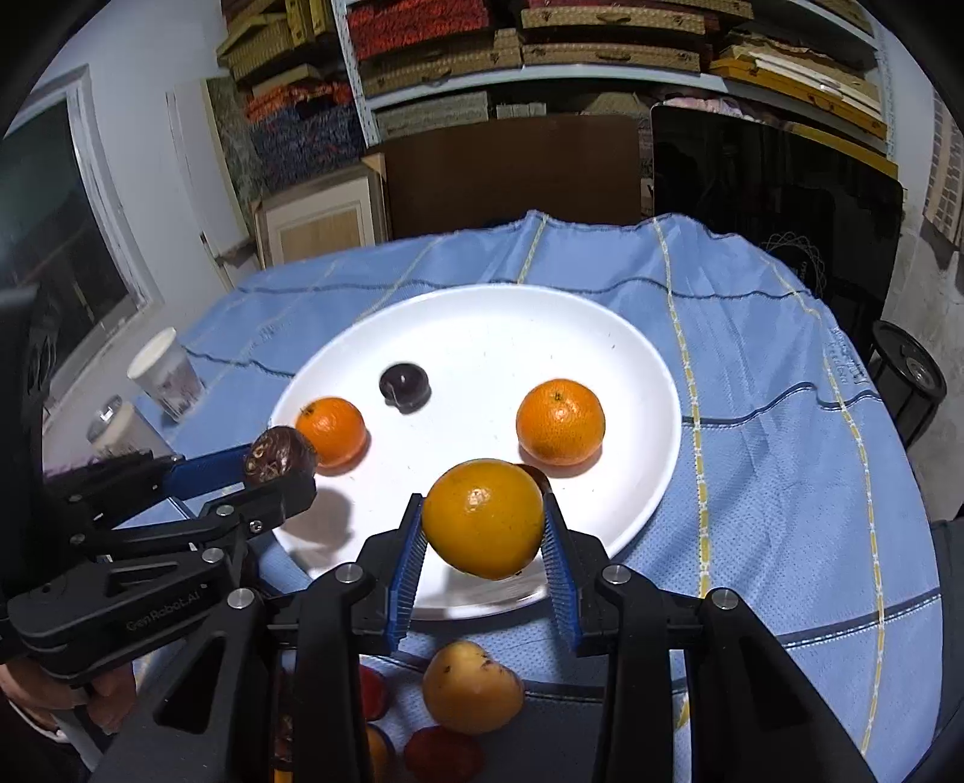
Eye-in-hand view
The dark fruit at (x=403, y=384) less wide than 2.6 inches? Yes.
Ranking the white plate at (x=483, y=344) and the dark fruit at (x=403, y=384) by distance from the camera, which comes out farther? The white plate.
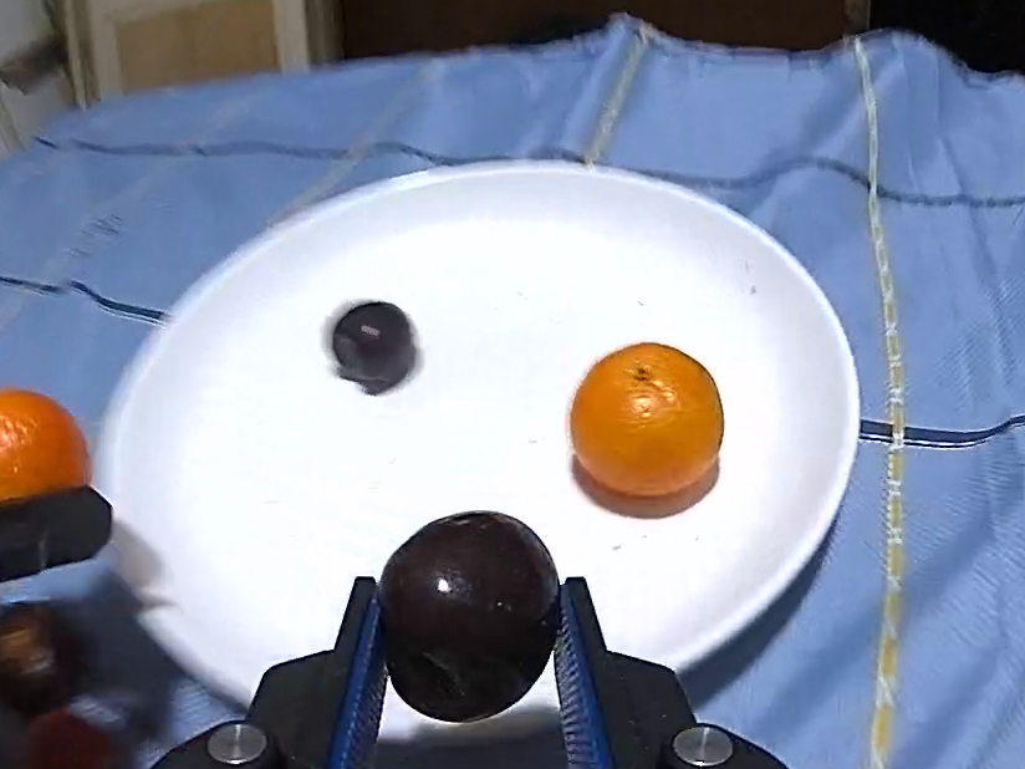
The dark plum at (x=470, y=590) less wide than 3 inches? Yes.
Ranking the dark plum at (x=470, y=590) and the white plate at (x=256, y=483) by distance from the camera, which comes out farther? The white plate.
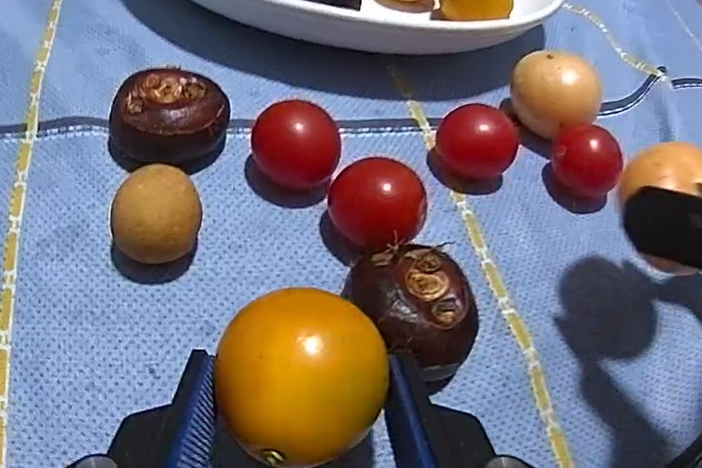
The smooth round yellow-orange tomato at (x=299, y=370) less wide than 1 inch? No.
